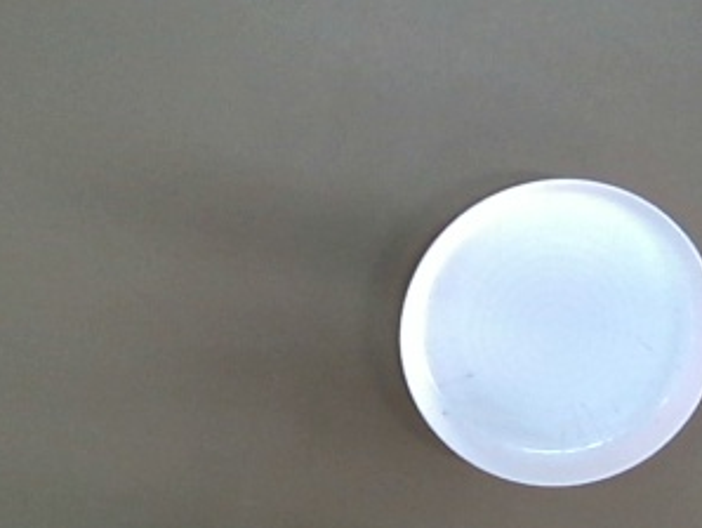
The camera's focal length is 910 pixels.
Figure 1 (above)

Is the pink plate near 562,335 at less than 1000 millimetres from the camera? yes
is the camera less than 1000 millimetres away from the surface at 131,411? yes
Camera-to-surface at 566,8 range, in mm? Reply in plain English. The picture puts the surface at 566,8 at a depth of 500 millimetres.
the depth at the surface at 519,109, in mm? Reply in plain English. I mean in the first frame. From where the picture was taken, the surface at 519,109 is about 514 millimetres away.
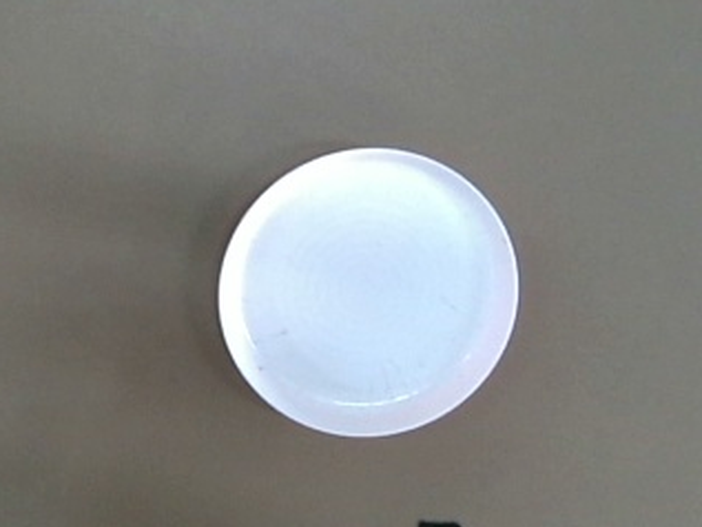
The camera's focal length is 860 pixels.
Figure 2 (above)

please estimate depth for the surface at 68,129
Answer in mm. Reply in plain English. The camera is separated from the surface at 68,129 by 504 millimetres.
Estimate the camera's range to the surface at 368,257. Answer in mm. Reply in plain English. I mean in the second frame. The picture puts the surface at 368,257 at a depth of 542 millimetres.
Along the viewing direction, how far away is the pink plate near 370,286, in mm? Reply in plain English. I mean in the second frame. The picture puts the pink plate near 370,286 at a depth of 547 millimetres.
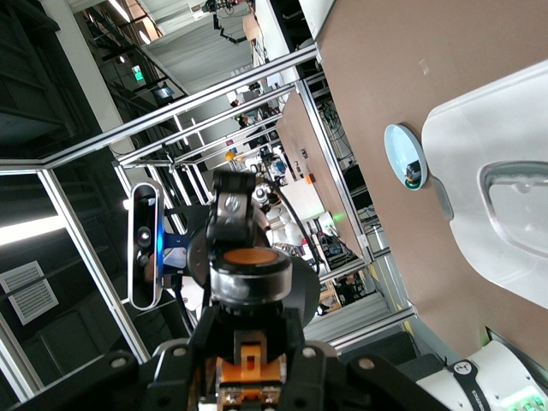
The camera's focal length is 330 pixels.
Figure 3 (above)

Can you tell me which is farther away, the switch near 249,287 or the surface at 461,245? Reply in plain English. Of the two, the switch near 249,287 and the surface at 461,245, the farther is the surface at 461,245.
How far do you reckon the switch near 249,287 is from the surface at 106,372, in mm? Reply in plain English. As the crow flies, the switch near 249,287 to the surface at 106,372 is 56 millimetres.
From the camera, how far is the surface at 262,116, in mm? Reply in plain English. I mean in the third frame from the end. The camera sees the surface at 262,116 at a depth of 525 millimetres.
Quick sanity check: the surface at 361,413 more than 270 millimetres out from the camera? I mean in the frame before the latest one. yes
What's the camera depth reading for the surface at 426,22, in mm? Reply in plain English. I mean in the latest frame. Relative to the camera, the surface at 426,22 sits at a depth of 579 millimetres.
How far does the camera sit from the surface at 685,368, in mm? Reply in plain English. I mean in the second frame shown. The surface at 685,368 lies at roughly 598 millimetres from the camera.
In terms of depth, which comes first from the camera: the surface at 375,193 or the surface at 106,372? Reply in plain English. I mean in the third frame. From the camera's viewpoint, the closer of the surface at 375,193 and the surface at 106,372 is the surface at 106,372.
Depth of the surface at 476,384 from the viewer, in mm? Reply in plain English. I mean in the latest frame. The z-distance from the camera to the surface at 476,384 is 725 millimetres.
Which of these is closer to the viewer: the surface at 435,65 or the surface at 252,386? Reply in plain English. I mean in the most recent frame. Of the surface at 435,65 and the surface at 252,386, the camera is closer to the surface at 252,386.
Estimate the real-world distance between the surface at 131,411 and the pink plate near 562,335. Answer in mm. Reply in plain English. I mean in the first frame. A string stretched from the surface at 131,411 to the pink plate near 562,335 would measure 266 millimetres.
